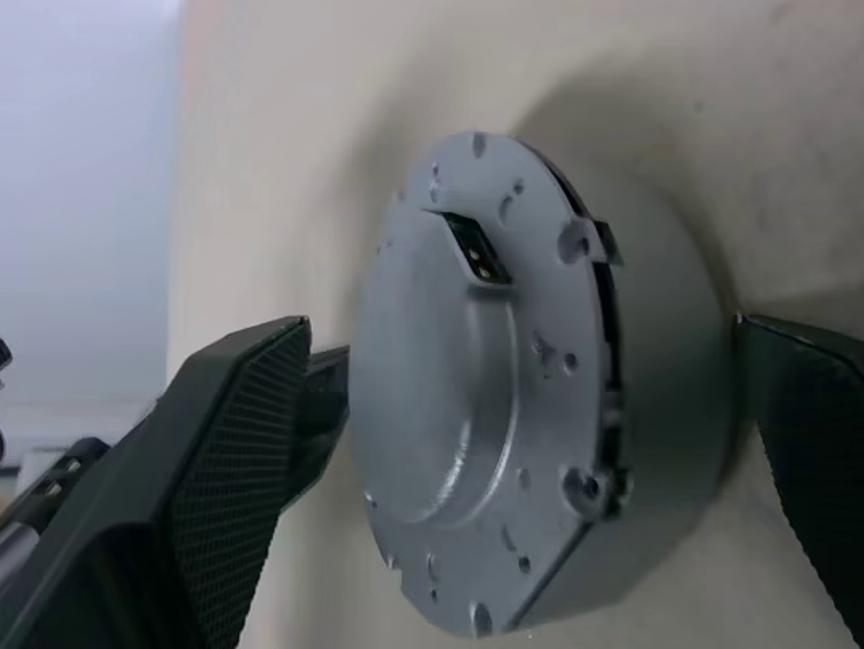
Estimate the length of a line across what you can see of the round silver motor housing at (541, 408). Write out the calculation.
Actual span ~ 7.3 cm
Endpoints: (524, 144), (556, 617)
Span in pixels = sqrt((556 - 524)**2 + (617 - 144)**2) = 474 px
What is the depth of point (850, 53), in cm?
9.1
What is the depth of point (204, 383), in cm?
7.1
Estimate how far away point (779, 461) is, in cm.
8.2
